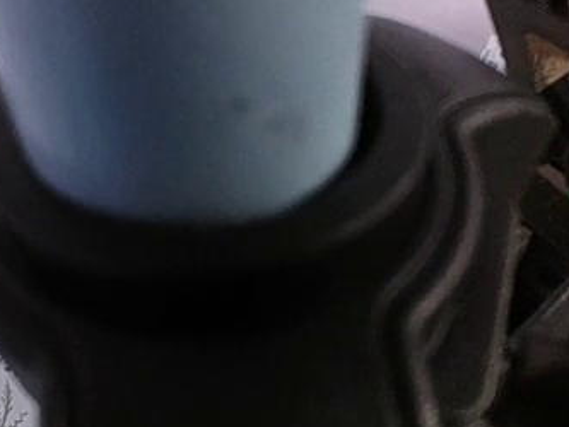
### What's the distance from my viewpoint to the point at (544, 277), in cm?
about 13.2 cm

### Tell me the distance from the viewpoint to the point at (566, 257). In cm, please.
about 12.8 cm

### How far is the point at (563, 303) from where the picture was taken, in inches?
about 5.0 in

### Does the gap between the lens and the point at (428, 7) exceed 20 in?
yes

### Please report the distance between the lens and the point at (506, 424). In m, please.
about 0.116 m

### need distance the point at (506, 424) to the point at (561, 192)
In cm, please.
about 5.8 cm

